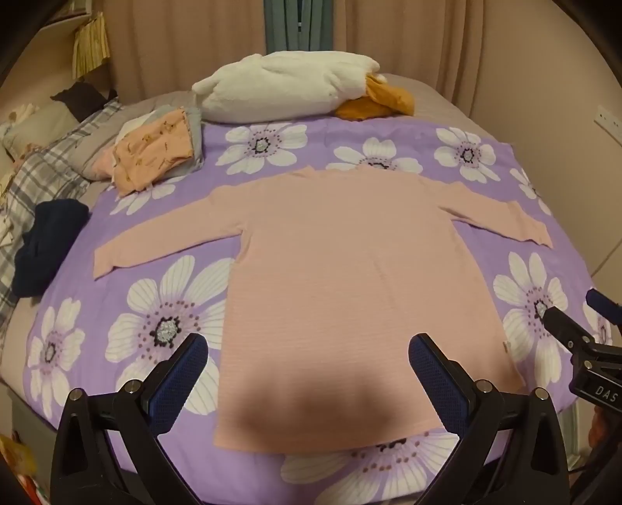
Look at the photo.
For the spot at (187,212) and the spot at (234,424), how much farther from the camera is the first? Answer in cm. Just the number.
22.5
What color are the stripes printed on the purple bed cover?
The purple cover isn't striped; it is printed with large white flowers.
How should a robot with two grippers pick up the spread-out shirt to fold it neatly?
Grip it gently at two separate points along an edge and lift both together so the fabric stays flat and doesn't bunch up.
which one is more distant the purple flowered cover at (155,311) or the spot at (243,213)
spot at (243,213)
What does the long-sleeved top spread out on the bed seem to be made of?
Soft knit fabric
